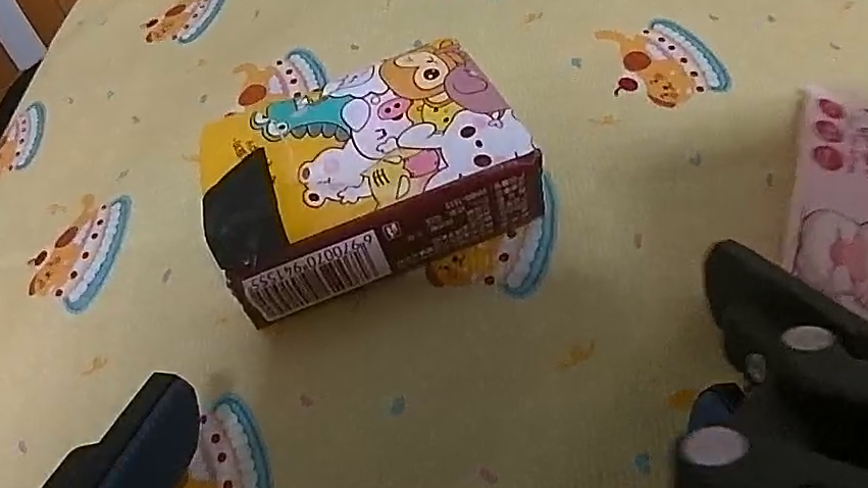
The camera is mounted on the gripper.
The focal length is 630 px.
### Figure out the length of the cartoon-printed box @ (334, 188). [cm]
7.4 cm

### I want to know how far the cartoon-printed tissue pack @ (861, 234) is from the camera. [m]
0.123 m

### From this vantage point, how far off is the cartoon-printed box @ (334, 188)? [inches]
5.3 in

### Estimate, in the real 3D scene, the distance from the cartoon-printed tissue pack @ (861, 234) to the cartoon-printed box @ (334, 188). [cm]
12.2 cm

